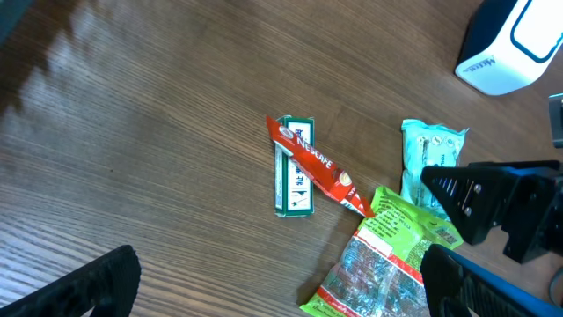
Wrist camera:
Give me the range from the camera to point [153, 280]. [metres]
About 0.256 m

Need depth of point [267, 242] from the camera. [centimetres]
About 29.1 cm

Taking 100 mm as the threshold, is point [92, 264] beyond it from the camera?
No

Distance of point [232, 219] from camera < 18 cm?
No

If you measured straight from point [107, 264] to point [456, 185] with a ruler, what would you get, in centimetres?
About 26.3 cm

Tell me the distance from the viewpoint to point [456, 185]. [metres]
About 0.248 m

